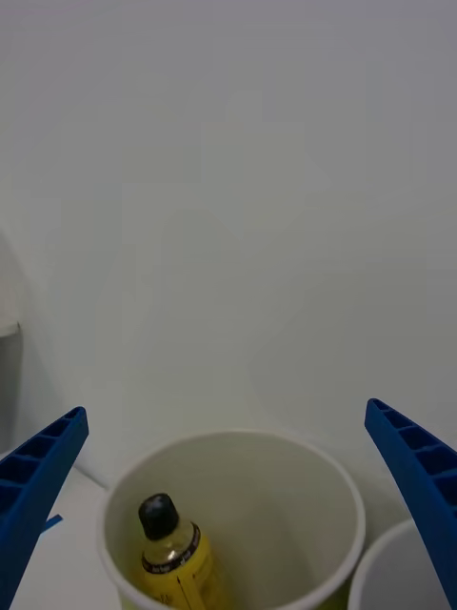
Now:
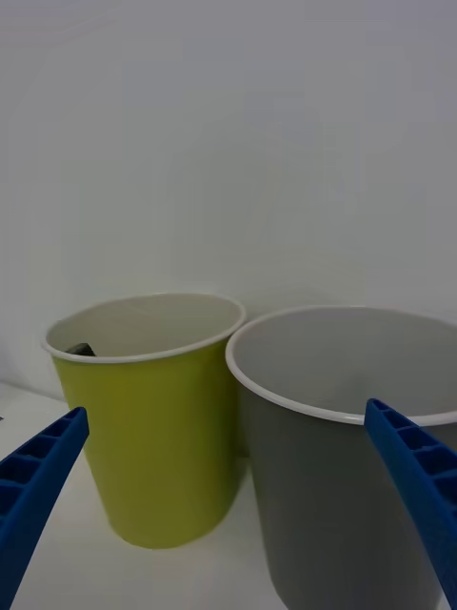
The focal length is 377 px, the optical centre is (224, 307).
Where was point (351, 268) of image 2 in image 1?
out of view
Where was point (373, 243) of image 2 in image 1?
out of view
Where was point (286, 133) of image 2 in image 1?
[440, 279]
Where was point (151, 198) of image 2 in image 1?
[243, 323]
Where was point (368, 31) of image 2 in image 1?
out of view
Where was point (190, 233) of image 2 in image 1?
[289, 374]
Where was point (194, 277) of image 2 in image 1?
[289, 425]
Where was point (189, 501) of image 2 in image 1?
out of view
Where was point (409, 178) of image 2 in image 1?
out of view
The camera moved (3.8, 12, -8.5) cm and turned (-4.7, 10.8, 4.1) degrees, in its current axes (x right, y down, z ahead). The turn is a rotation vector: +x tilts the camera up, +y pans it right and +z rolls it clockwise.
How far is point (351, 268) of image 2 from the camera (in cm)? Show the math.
Same point in image 1: out of view, so can't triangulate
Depth by eye ≈ 37.9 cm
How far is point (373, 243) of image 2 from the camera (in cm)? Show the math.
Same point in image 1: out of view, so can't triangulate
Depth by eye ≈ 36.2 cm
